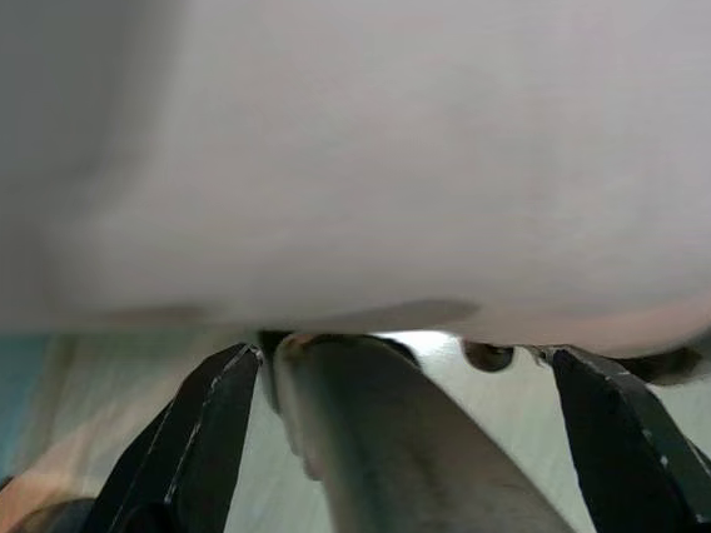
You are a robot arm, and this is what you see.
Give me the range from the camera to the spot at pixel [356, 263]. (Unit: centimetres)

About 11.5 cm.

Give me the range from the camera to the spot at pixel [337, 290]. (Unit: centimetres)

About 11.8 cm.

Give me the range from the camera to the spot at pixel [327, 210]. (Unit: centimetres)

About 10.2 cm.

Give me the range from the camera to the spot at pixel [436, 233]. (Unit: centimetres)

About 11.1 cm.

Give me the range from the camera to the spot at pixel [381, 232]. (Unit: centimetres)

About 10.8 cm.

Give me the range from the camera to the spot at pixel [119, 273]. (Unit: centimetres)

About 10.0 cm.

